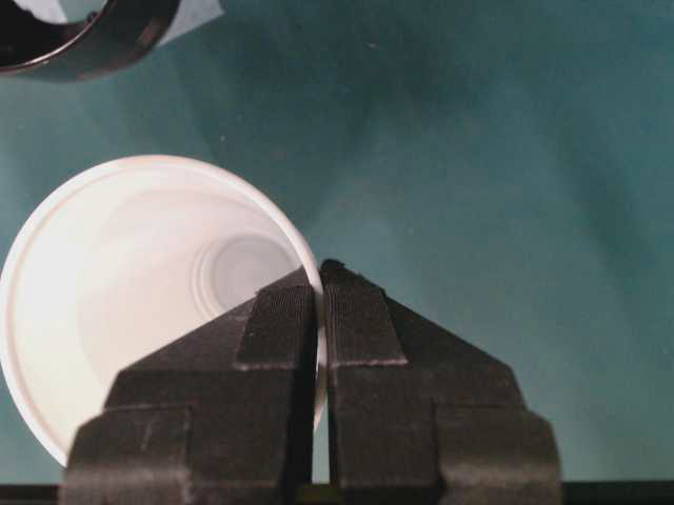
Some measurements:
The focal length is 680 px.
| farther from camera (the point at [61, 198] vs the point at [497, 188]) | the point at [497, 188] |
| depth of the cup at [127, 305] | 7.1 inches |
| the point at [571, 233] depth value | 9.8 inches |
| the point at [379, 283] camera distance | 10.2 inches |
| camera-to-point at [531, 331] distance | 10.1 inches |
| range to the point at [63, 430] | 6.4 inches |
| the point at [32, 328] camera depth | 6.6 inches |
